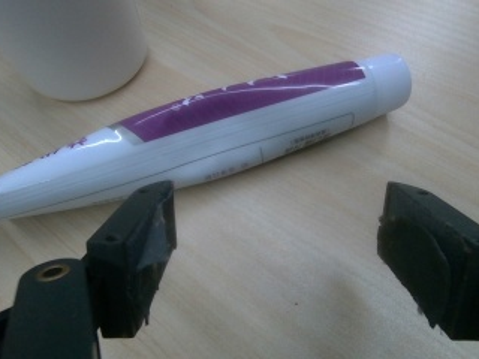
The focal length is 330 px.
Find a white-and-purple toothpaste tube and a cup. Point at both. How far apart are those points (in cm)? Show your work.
White-and-purple toothpaste tube: pixel (220, 130), depth ≈ 13.4 cm
Cup: pixel (71, 41), depth ≈ 14.6 cm
Gap in the image plane ≈ 8.1 cm
Depth gap = 14.6 − 13.4 = 1.2 cm
Straight-line distance = √(gap in the image plane² + depth gap²) = √(8.1² + 1.2²) = 8.2 cm
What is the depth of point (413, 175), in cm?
14.9
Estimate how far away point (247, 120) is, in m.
0.14
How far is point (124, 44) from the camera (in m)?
0.17
